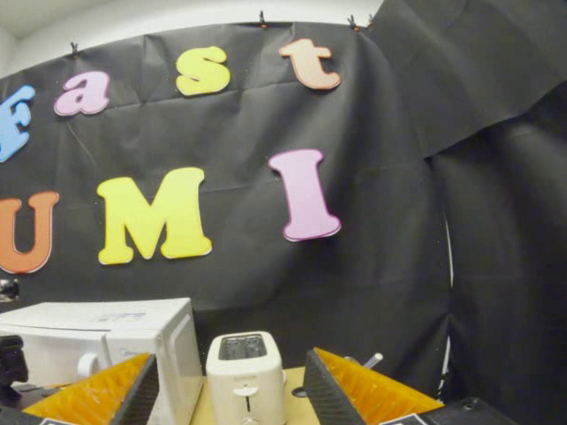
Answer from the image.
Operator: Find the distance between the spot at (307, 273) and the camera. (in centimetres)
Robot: 80.4 cm
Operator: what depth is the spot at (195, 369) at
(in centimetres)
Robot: 53.9 cm
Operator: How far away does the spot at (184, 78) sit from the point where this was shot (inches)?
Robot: 36.1 in
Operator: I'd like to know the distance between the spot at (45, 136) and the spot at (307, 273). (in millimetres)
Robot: 1056 mm
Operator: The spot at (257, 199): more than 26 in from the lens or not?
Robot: yes
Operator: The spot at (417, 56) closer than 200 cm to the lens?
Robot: yes
